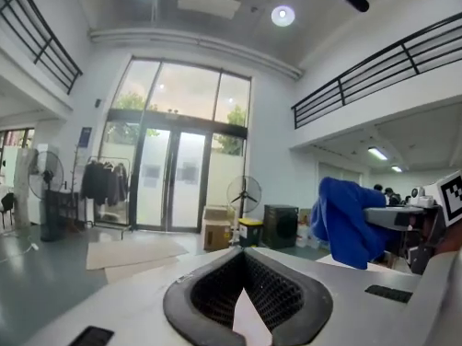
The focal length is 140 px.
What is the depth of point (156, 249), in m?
1.983
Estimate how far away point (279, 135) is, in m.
3.623
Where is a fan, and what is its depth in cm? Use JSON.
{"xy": [245, 190], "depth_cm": 301.3}
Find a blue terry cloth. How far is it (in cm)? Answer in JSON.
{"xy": [357, 242], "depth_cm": 16.8}
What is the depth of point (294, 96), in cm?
388.9
